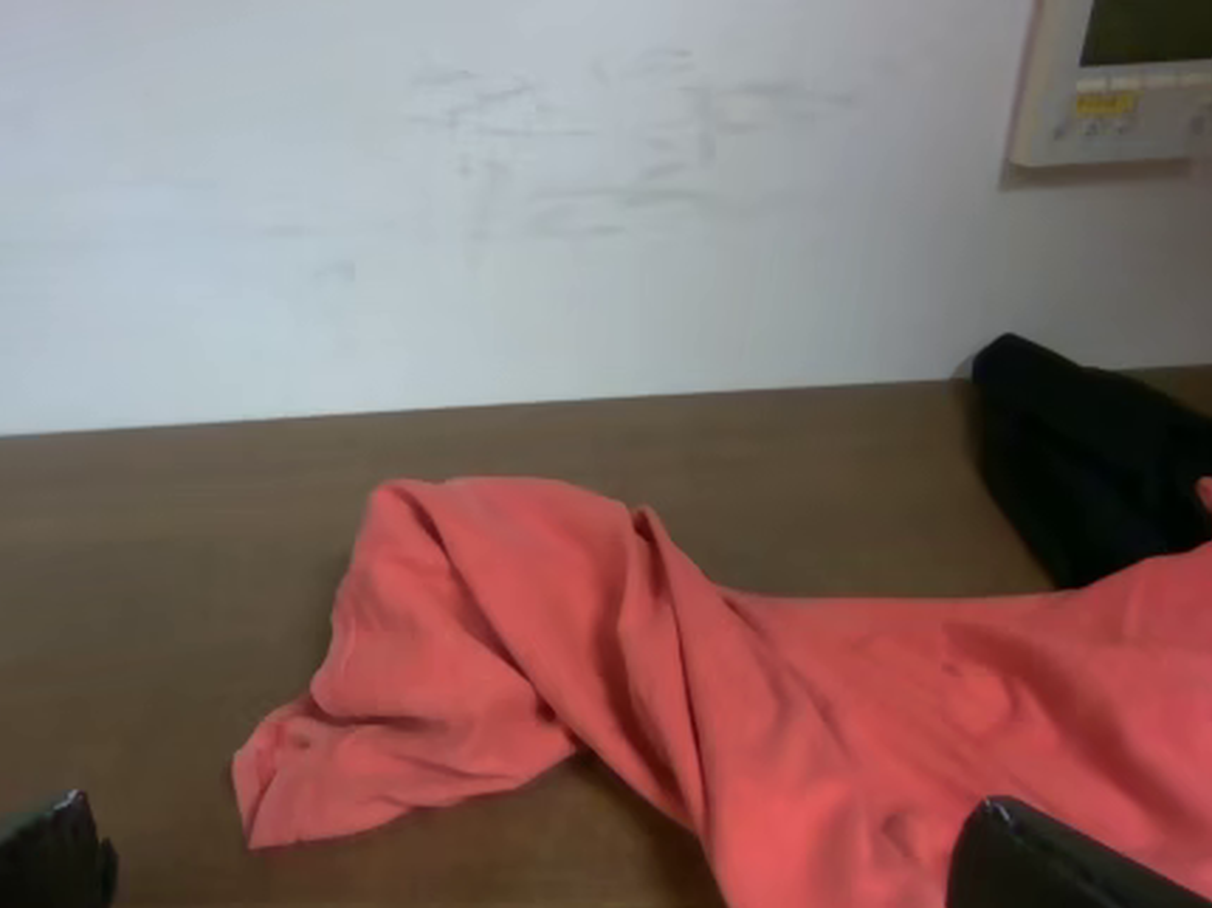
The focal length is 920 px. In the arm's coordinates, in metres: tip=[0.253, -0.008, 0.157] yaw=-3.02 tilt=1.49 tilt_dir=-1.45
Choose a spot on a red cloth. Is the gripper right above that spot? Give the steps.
Red cloth: at (1196, 700)
Where the gripper would land: below the picture
Offset right in the picture ~ 0.217 m
Offset up in the picture ~ 0.170 m
Picture right, in the arm's axes = (cos(yaw), sin(yaw)) = (cos(-3.02), sin(-3.02)) = (-0.993, -0.121)
Picture up, in the arm's axes = (-sin(yaw), cos(yaw)) = (0.121, -0.993)
Move = offset right * picture right + offset up * picture up = 0.217 * (-0.993, -0.121) + 0.170 * (0.121, -0.993) = (-0.195, -0.195) m
New position = tip + move = (0.253, -0.008) + (-0.195, -0.195) = (0.058, -0.203) m
Length of the move = sqrt((-0.195)**2 + (-0.195)**2) = 0.276 m
Lined up (within 0.02 m)? 0.276 >= 0.02, so no
